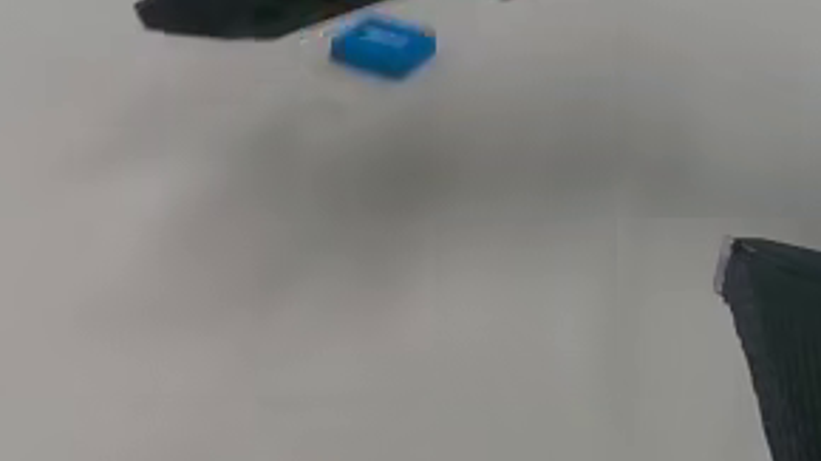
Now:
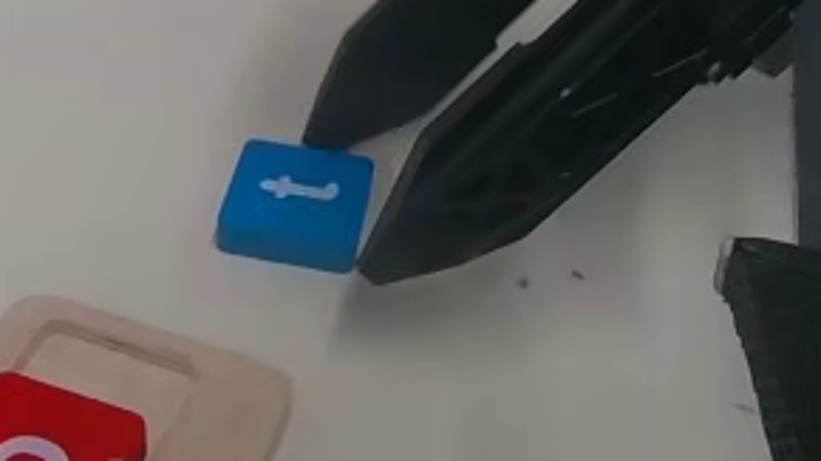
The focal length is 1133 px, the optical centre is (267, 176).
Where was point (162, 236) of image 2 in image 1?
out of view
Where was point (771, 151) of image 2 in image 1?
out of view
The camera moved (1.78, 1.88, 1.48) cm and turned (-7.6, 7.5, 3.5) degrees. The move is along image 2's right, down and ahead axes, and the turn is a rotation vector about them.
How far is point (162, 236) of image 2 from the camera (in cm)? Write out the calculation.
Same point in image 1: out of view, so can't triangulate
Depth ≈ 26.3 cm
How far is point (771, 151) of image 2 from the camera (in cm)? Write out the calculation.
Same point in image 1: out of view, so can't triangulate
Depth ≈ 28.7 cm
